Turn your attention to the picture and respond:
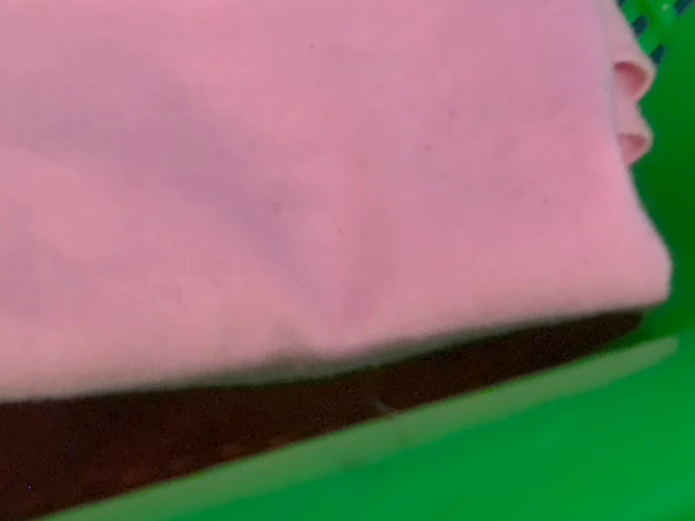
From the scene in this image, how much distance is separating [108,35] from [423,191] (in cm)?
5.7

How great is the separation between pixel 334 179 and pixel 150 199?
0.027 m

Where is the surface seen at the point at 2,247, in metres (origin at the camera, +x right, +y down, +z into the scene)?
(-0.047, -0.002, 0.093)

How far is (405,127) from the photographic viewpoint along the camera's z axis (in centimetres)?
11.5

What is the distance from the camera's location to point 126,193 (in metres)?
0.101

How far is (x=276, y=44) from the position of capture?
0.400ft

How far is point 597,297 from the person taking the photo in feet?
0.357

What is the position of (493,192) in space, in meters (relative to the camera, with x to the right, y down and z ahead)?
(0.021, -0.009, 0.111)

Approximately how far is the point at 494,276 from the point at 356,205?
22mm

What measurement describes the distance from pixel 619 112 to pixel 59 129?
87mm

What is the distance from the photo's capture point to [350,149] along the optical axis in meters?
0.113

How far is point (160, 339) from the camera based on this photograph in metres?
0.094

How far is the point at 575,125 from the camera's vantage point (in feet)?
0.382

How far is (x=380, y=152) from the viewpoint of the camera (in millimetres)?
113

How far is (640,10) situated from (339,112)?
0.068 m

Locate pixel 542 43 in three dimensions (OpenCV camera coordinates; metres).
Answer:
(0.031, -0.033, 0.123)

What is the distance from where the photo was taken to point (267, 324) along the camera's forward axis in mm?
98
